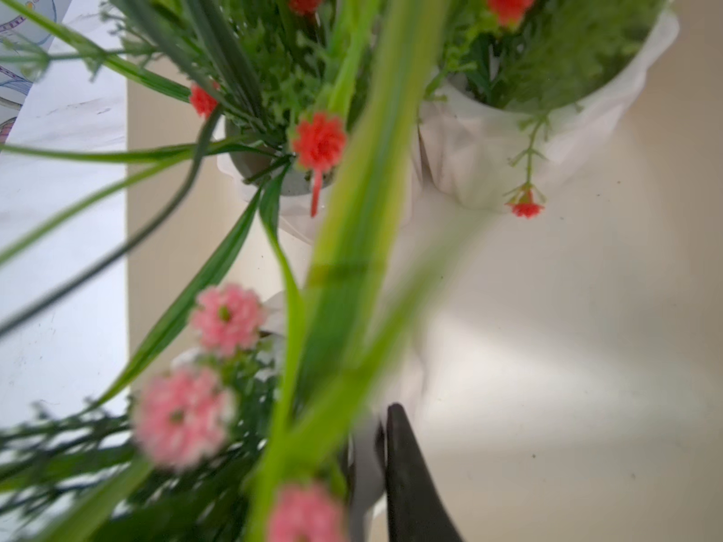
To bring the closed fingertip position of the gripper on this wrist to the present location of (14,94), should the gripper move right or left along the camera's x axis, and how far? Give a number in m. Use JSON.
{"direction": "left", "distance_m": 0.396}

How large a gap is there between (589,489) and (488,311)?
0.087 m

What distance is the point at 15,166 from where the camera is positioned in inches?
11.55

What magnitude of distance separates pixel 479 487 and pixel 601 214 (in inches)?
5.69

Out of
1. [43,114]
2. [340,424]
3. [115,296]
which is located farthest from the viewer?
[43,114]

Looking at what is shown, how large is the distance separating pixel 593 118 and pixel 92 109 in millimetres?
381

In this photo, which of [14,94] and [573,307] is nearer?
[573,307]

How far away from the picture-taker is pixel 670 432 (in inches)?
5.53

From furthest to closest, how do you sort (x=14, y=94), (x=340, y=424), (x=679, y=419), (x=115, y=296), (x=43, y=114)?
1. (x=14, y=94)
2. (x=43, y=114)
3. (x=115, y=296)
4. (x=679, y=419)
5. (x=340, y=424)

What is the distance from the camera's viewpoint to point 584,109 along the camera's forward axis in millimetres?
86

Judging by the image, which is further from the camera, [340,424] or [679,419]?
[679,419]

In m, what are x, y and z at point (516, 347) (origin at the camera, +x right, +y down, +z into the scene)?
(0.081, 0.037, 0.161)

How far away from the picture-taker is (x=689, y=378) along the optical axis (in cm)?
14.0

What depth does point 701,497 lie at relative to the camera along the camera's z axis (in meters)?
0.135

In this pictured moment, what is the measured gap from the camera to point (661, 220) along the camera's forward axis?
0.485 ft

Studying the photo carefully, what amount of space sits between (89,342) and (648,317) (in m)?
0.365

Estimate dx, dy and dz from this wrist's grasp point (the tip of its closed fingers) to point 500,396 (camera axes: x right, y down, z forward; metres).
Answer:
(0.072, 0.014, 0.064)

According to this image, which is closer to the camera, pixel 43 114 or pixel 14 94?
pixel 43 114

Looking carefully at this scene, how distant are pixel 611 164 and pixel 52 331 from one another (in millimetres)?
410

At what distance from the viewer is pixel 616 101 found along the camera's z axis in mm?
86

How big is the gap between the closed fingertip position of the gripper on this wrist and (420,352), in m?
0.081

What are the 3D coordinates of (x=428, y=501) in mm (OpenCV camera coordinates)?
(13, 43, 62)

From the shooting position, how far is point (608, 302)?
15.1cm

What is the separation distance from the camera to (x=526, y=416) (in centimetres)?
15.6

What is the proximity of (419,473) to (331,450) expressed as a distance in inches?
0.83

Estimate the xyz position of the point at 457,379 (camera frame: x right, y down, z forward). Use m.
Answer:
(0.052, 0.055, 0.167)

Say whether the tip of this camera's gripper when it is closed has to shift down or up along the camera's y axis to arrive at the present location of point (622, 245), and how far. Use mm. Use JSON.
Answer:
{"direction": "up", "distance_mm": 59}
